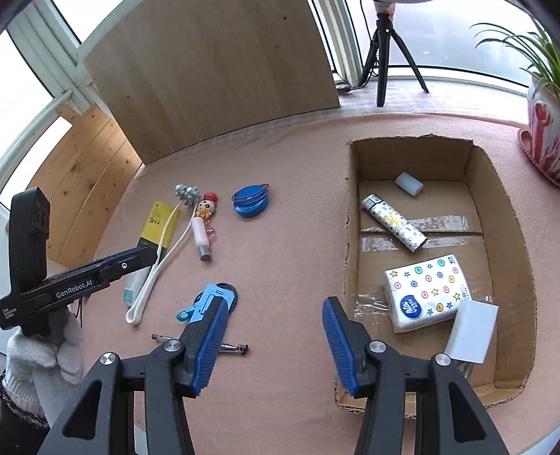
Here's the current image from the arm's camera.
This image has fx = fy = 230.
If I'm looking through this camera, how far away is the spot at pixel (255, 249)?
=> Looks like 28.0 cm.
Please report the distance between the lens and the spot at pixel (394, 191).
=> The camera is 25.0 cm from the spot at pixel (394, 191).
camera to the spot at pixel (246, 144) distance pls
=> Around 41.9 cm.
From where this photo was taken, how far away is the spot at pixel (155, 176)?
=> That's 50.0 cm.
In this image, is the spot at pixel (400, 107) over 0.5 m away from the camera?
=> nope
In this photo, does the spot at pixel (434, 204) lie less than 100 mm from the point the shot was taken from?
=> nope
